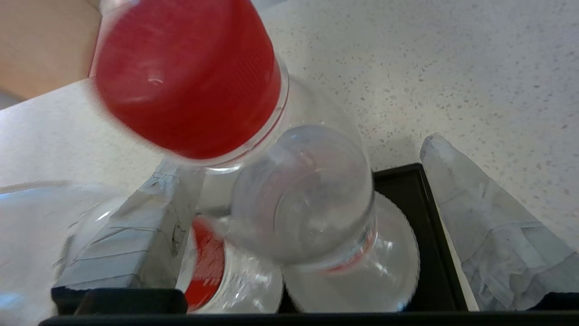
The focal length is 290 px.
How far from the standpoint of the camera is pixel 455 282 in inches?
7.23

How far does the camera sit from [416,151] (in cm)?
22.1

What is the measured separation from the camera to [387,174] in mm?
219
